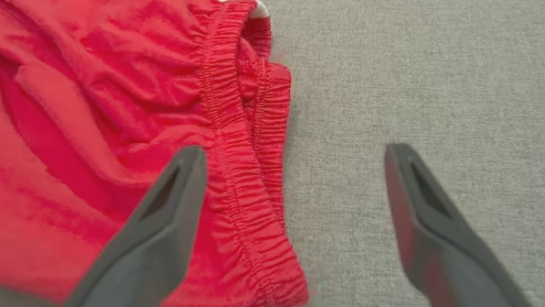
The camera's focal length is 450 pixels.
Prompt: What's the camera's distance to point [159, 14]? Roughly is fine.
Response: 244 mm

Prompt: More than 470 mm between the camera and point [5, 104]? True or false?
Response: false

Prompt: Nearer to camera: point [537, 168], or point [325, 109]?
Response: point [537, 168]

